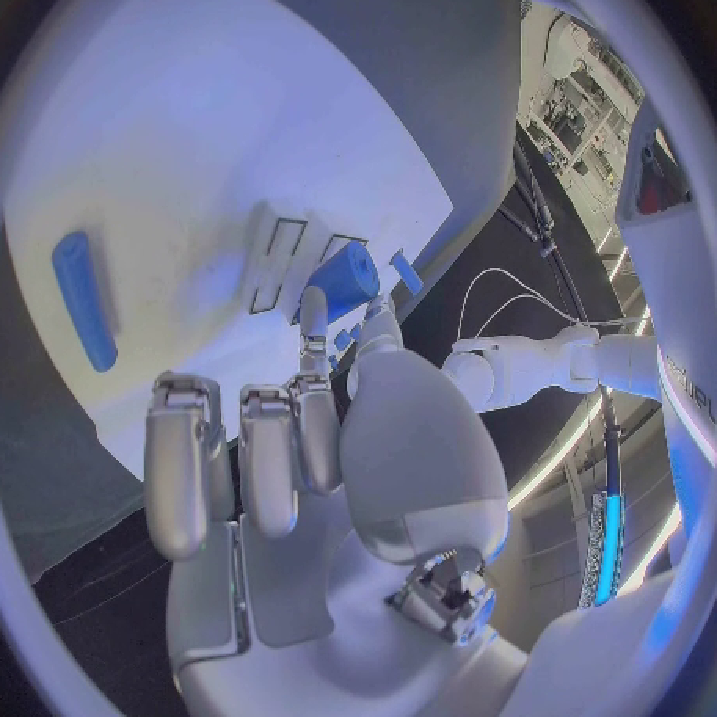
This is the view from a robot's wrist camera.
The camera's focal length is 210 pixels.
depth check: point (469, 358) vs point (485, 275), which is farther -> point (485, 275)
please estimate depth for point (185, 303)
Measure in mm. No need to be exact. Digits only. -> 87
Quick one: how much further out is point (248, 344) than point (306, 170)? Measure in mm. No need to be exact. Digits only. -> 72
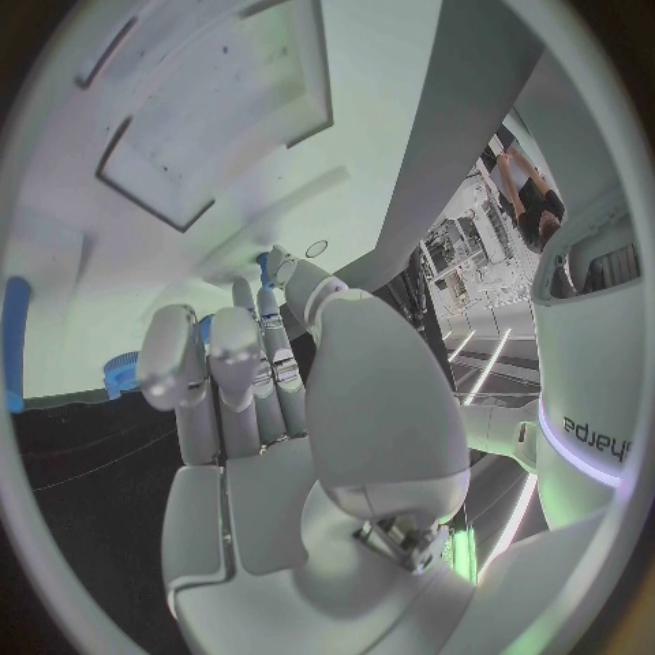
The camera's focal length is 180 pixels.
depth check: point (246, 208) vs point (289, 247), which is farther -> point (289, 247)
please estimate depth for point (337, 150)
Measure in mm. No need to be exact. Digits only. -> 82
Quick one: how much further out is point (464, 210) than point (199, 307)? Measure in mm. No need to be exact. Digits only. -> 1628
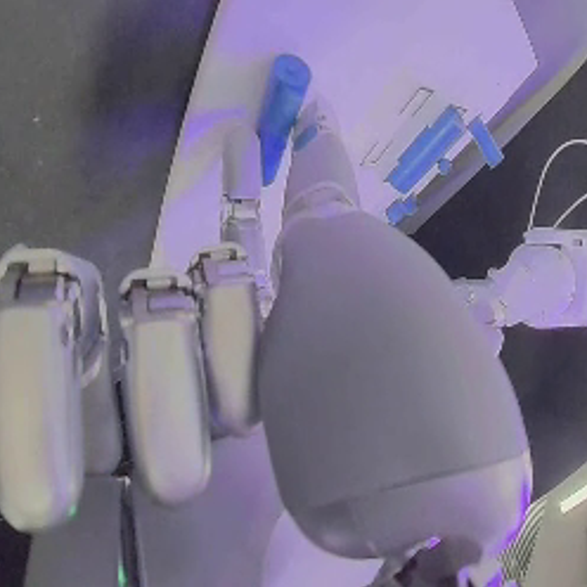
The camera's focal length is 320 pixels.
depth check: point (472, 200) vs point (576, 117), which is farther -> point (472, 200)
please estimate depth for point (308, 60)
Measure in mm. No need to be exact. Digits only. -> 106
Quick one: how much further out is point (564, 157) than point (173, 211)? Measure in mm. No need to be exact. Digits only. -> 419
